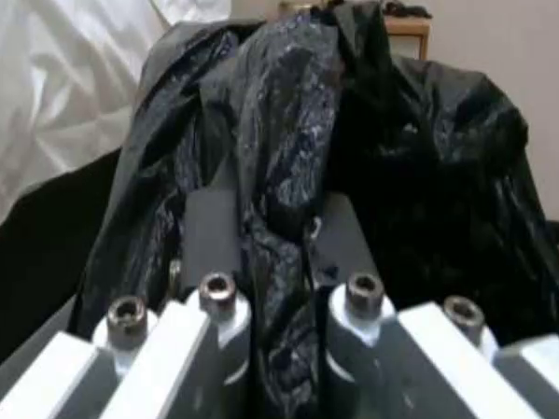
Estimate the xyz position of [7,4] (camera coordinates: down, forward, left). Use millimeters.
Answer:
(-141, 379, 248)

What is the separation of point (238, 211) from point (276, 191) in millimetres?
10

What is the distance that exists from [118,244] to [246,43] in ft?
0.204

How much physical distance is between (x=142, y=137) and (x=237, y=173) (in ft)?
0.128

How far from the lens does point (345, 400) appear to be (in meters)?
0.096

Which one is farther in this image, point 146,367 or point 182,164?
point 182,164

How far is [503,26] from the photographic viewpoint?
119.7 centimetres

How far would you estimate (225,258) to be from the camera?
10.4 cm

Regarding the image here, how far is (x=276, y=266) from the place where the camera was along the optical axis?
10.5 centimetres

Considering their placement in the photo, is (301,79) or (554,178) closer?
(301,79)

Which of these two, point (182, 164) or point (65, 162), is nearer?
point (182, 164)

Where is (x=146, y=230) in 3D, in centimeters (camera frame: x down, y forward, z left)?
(0.5, 13.2, 4.0)

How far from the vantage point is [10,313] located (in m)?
0.473

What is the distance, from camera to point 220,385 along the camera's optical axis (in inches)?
3.55

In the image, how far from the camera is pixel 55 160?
18.38 inches

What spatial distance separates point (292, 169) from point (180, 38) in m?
0.071

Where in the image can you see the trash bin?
(370, 129)

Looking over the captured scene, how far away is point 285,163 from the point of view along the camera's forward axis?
11.7 centimetres
